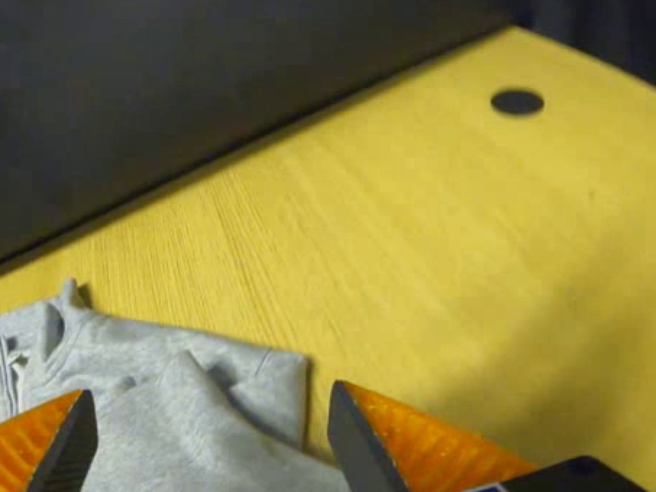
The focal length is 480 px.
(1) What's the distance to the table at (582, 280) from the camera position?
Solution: 29.2 centimetres
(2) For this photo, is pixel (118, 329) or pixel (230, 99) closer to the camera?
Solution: pixel (118, 329)
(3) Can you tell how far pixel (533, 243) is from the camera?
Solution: 32.6 centimetres
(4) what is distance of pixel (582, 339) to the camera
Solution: 26.3 centimetres
